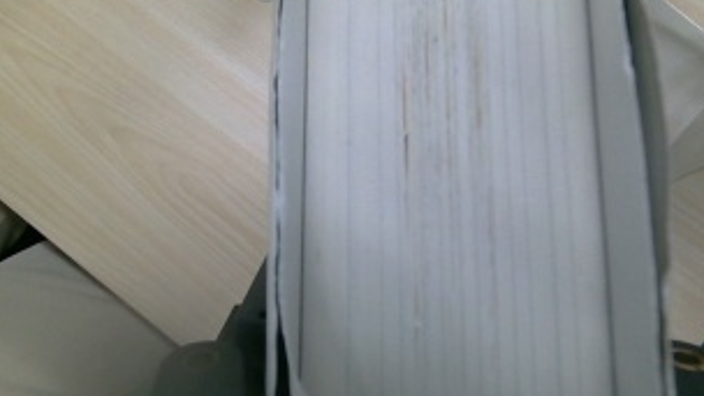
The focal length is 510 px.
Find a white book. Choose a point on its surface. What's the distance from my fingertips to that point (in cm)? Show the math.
Where the fingertips would meet: at (404, 274), depth: about 11.2 cm
White book: at (466, 272), depth: about 6.9 cm
Forward = object depth - fingertip depth = 6.9 - 11.2 = -4.3 cm
Right of the fingertips: about 0.5 cm
Down from the fingertips: about -0.3 cm
Straight-line distance = sqrt(forward^2 + right^2 + down^2) = sqrt((-4.3)^2 + 0.5^2 + (-0.3)^2) = 4.3 cm
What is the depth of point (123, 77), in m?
0.296
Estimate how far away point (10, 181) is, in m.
0.291
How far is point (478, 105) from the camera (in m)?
0.072
